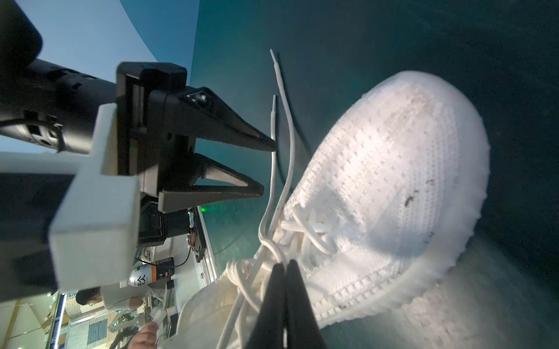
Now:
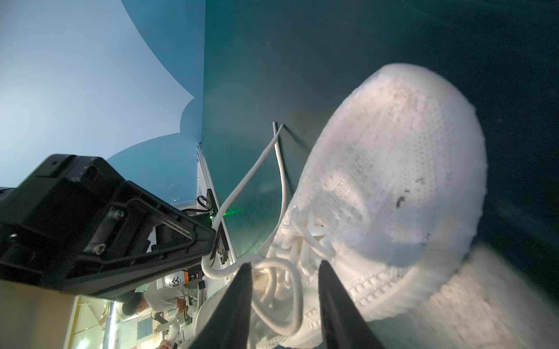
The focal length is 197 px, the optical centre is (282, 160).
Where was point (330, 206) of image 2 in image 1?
[332, 204]
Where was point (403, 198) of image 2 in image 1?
[411, 198]
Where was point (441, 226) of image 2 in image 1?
[444, 226]
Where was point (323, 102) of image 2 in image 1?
[327, 103]
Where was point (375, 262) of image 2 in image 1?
[378, 258]
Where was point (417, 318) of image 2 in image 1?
[407, 314]
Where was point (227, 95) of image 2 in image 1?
[219, 87]
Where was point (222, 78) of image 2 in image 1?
[214, 69]
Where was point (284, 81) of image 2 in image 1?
[286, 78]
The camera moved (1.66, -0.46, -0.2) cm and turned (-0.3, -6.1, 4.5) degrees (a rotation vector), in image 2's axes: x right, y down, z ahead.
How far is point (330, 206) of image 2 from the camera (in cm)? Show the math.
Match in image 1: (332, 204)
Lens distortion: small
Without the rotation = (332, 204) rotated by (0.3, 6.1, -4.5) degrees = (358, 199)
Disparity in x = 358 - 330 = 28 px
Pixels from centre = 358 - 282 = 76 px
Depth = (focal length * move right - pixels from centre * move ahead) / disparity = (197 * 1.66 - 76 * (-0.2)) / 28 = (327.02 - (-15.2)) / 28 = 342.22 / 28 = 12.2 cm
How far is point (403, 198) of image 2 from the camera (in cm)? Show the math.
Match in image 1: (411, 198)
Lens distortion: small
Without the rotation = (411, 198) rotated by (0.3, 6.1, -4.5) degrees = (446, 188)
Disparity in x = 446 - 403 = 43 px
Pixels from centre = 446 - 282 = 164 px
Depth = (focal length * move right - pixels from centre * move ahead) / disparity = (197 * 1.66 - 164 * (-0.2)) / 43 = (327.02 - (-32.8)) / 43 = 359.82 / 43 = 8.4 cm
